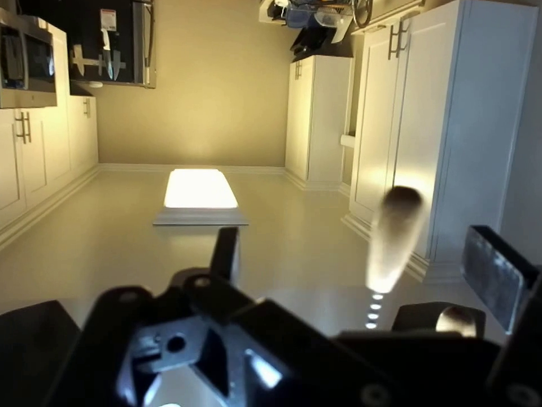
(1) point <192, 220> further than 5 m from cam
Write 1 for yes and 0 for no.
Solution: 0
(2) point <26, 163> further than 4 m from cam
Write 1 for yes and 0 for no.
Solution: 0
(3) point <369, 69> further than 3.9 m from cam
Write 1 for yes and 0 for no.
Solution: 0
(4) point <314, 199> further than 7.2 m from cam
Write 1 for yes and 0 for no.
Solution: 0
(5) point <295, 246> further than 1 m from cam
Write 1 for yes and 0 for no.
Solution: 1
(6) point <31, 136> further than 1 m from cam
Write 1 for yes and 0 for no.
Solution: 1
